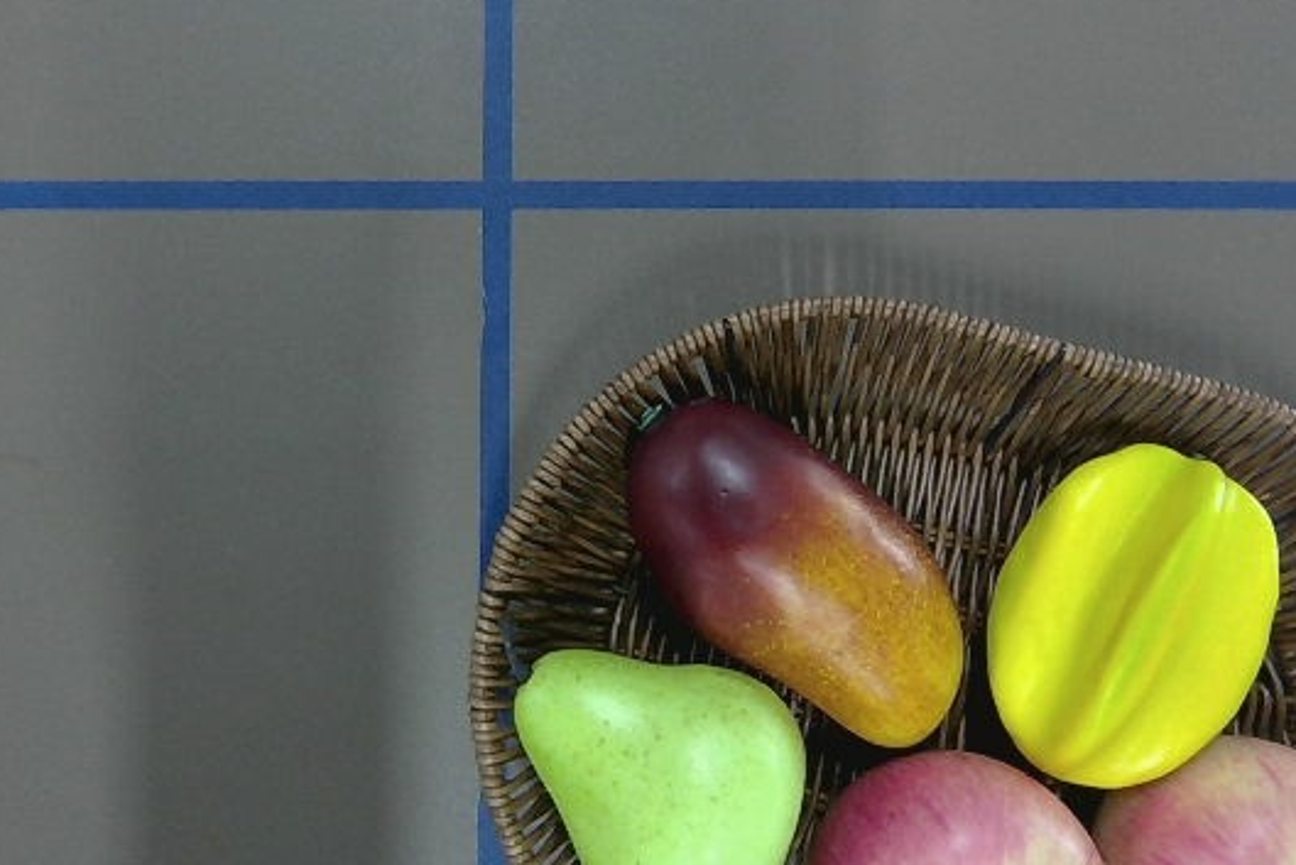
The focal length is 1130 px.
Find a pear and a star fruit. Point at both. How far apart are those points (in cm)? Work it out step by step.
Pear: at (665, 782), depth ≈ 31.1 cm
Star fruit: at (1130, 613), depth ≈ 31.7 cm
Offset across the image ≈ 13.9 cm
Depth offset = 31.7 - 31.1 = 0.6 cm
Straight-line distance = √(offset across the image² + depth offset²) = √(13.9² + 0.6²) = 13.9 cm
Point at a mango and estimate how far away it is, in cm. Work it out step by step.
Location: (794, 562)
Edges: (632, 445), (956, 695)
Span in the image = √((956 - 632)² + (695 - 445)²) = 409 px
Real span ≈ 11.7 cm
Depth = focal length · real span / span in the image = 1130 · 11.7 / 409 = 32.3 cm
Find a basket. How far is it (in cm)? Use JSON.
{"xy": [868, 368], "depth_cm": 36.2}
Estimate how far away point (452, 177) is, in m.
0.39
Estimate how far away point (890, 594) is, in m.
0.32
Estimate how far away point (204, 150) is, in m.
0.39
